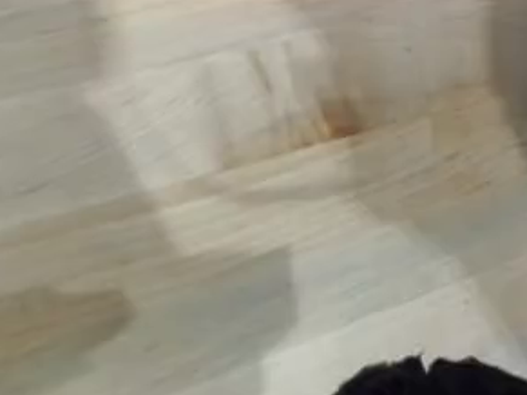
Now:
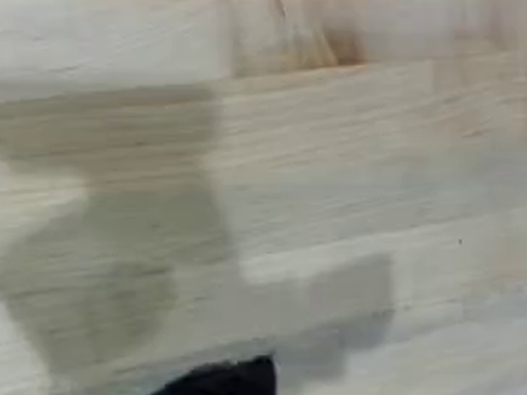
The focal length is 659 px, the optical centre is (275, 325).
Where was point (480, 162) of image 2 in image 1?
[482, 216]
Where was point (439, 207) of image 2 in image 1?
[444, 270]
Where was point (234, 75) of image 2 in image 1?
[221, 168]
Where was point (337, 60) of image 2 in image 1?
[332, 132]
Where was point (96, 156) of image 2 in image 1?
[77, 285]
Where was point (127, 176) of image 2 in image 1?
[114, 300]
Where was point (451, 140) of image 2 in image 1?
[453, 199]
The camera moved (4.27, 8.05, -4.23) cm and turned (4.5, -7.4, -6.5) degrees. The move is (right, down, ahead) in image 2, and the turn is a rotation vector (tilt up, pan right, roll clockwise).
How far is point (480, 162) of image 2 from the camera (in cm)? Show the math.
Match in image 1: (482, 216)
Lens distortion: small
Without the rotation = (482, 216) rotated by (-4.5, 7.4, 6.5) degrees = (586, 294)
Shift in y = 294 - 162 = 132 px
Pixels from centre = 294 - 325 = -31 px
Depth = (focal length * move down - pixels from centre * move ahead) / shift = (659 * 8.05 - (-31) * (-4.23)) / 132 = (5304.95 - 131.13) / 132 = 5173.82 / 132 = 39.2 cm
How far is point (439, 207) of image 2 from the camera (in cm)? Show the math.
Match in image 1: (444, 270)
Lens distortion: small
Without the rotation = (444, 270) rotated by (-4.5, 7.4, 6.5) degrees = (540, 346)
Shift in y = 346 - 207 = 139 px
Pixels from centre = 346 - 325 = 21 px
Depth = (focal length * move down - pixels from centre * move ahead) / shift = (659 * 8.05 - 21 * (-4.23)) / 139 = (5304.95 - (-88.83)) / 139 = 5393.78 / 139 = 38.8 cm
